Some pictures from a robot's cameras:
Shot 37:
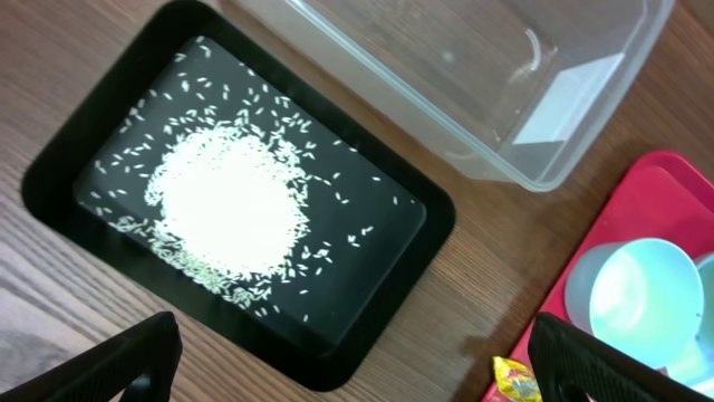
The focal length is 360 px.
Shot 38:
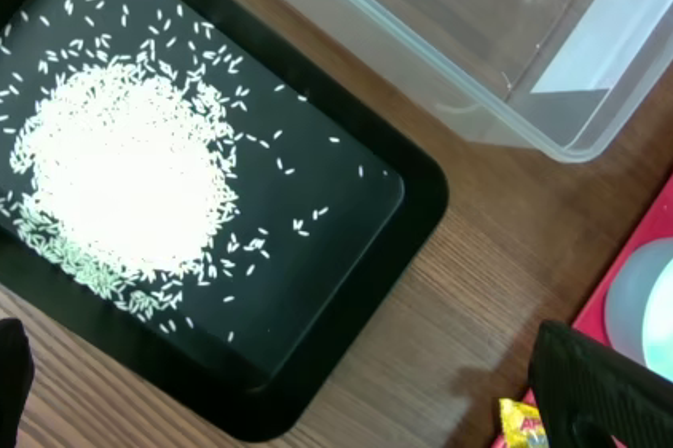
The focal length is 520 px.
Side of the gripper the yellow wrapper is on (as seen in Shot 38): right
